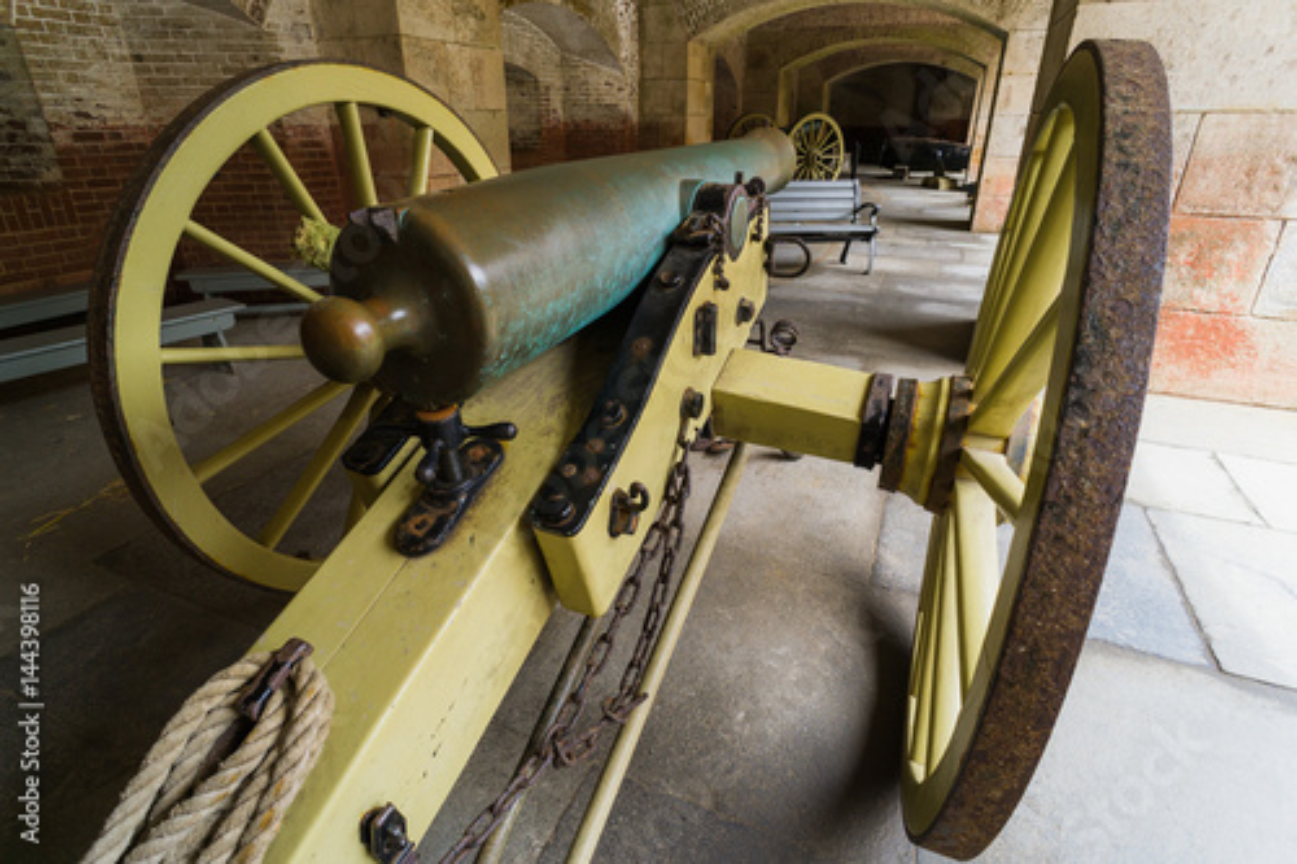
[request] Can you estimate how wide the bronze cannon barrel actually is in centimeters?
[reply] 27.0
